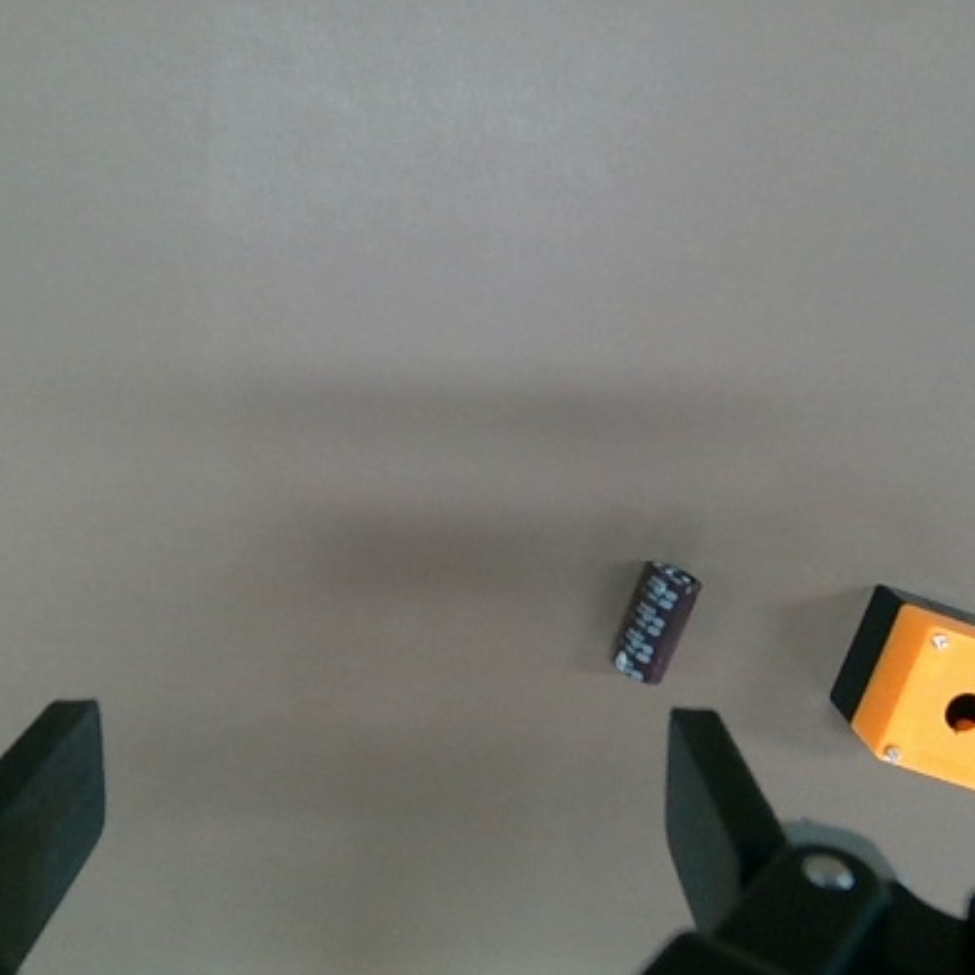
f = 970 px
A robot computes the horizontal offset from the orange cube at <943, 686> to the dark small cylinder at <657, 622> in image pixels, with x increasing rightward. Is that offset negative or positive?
negative

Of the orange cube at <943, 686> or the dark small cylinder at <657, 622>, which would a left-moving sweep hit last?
the dark small cylinder

